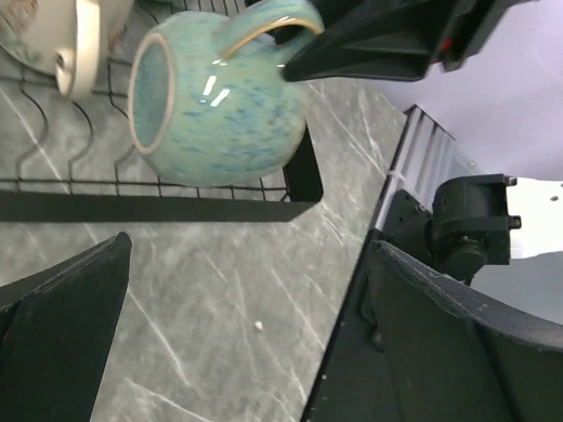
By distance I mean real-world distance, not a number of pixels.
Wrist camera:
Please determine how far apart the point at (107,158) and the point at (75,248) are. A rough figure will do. about 9cm
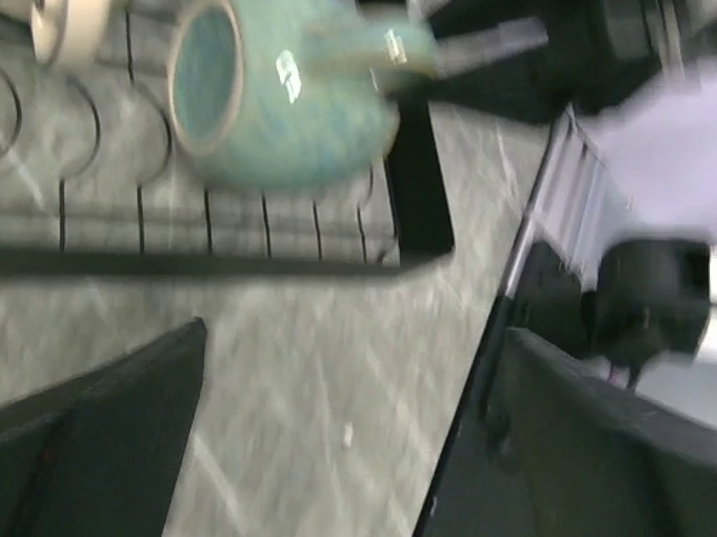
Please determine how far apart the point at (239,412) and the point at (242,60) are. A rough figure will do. about 18cm
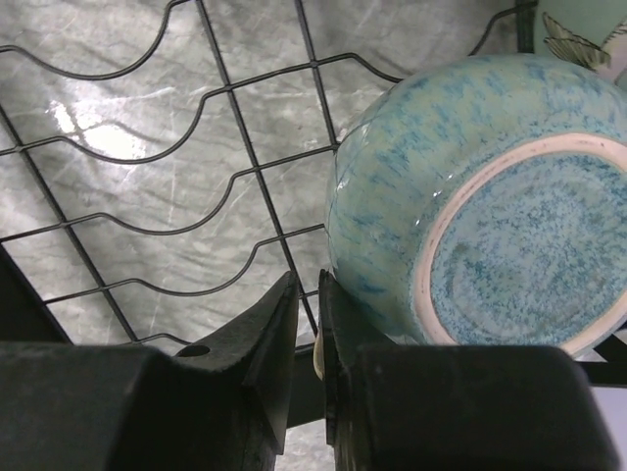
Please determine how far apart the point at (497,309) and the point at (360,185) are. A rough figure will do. about 5cm
